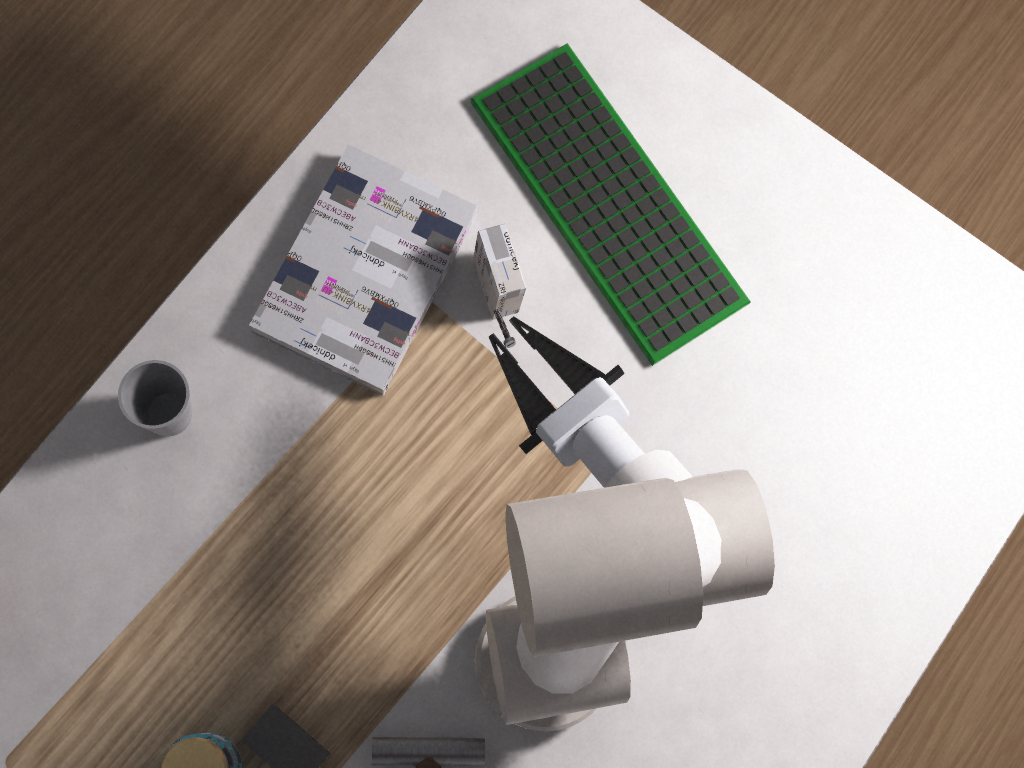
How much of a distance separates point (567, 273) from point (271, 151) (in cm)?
99.0

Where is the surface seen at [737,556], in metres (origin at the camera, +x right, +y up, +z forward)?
(0.178, -0.136, 1.073)

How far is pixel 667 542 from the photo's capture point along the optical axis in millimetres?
897

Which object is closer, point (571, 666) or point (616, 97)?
point (571, 666)

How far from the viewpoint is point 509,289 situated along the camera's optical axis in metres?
1.374

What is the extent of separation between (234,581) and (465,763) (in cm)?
29.4

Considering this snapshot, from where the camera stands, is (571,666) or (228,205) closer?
(571,666)

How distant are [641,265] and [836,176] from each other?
25.7 centimetres

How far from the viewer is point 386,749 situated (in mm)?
1321

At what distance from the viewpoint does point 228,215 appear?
2.274 metres

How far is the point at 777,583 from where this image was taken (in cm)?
141.9

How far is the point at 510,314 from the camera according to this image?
145.9cm

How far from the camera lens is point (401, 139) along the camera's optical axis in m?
1.497

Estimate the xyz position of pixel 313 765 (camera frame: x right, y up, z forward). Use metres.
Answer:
(-0.192, -0.369, 1.315)

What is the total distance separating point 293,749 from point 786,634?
0.512m

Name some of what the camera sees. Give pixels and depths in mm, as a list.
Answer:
- book [364,270]: 1429 mm
- box [499,271]: 1377 mm

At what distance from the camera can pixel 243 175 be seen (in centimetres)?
229.2

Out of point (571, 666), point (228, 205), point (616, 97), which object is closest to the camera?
point (571, 666)
